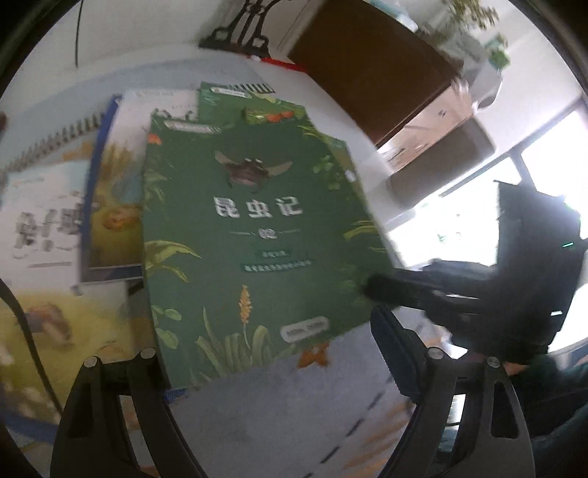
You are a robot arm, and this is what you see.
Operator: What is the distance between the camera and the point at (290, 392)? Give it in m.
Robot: Around 0.162 m
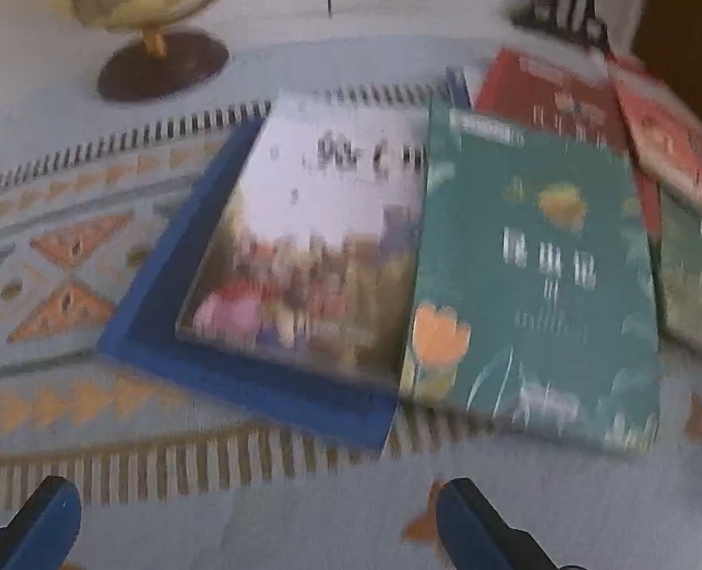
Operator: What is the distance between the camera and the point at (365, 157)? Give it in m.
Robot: Around 0.314 m
